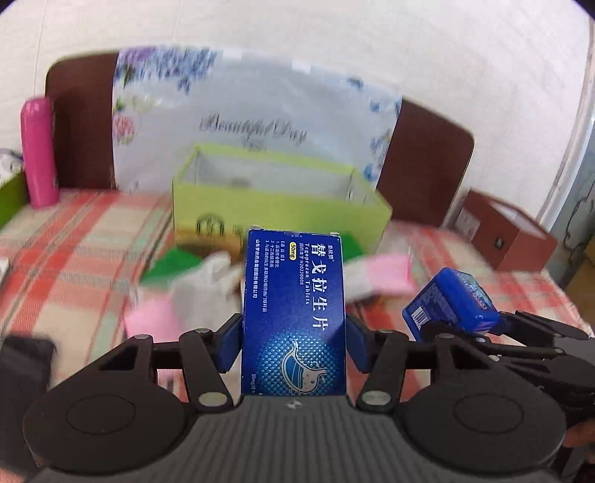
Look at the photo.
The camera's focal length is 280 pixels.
1. Calculate the distance from the spot at column 482, row 100 to the spot at column 110, row 186.
[A] 77.0 cm
[B] 48.3 cm
[A] 77.0 cm
2. How long would a straight line from the spot at column 413, row 64 to the spot at column 321, row 154 be?
[A] 25.1 cm
[B] 11.8 cm
[C] 5.6 cm
[A] 25.1 cm
3. Distance of the spot at column 227, row 74 relative to the spot at column 526, row 254?
[A] 16.0 cm
[B] 7.7 cm
[C] 69.2 cm
[D] 33.3 cm
[C] 69.2 cm
4. From the viewpoint of this shot, is the spot at column 110, row 186 under 20 cm away?
[A] Yes
[B] No
[B] No
5. Does the spot at column 227, row 74 appear deeper in the image than the spot at column 482, row 100?
[A] No
[B] Yes
[A] No
